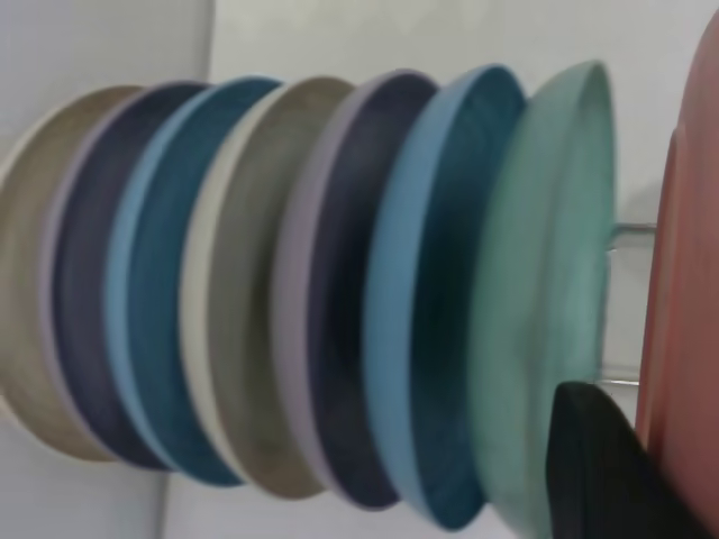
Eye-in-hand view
Prompt: Looking at this photo, what's the depth of pixel 76,70 (inches)? Digits only.
Response: 17.4

Prompt: Guess how far pixel 520,49 is from the lens. (in inches) Digits only.
Response: 16.2

Prompt: Checking: how far is pixel 252,87 from my camera right now (inches)? Digits only.
Response: 12.9

Prompt: please estimate depth for pixel 622,179
(in inches) Digits only.
Response: 15.3

Prompt: At what distance from the camera does pixel 348,521 appear (inches)? Digits only.
Response: 17.4

Prompt: So how far away from us is pixel 148,56 in this picture (inches)? Digits only.
Response: 19.0

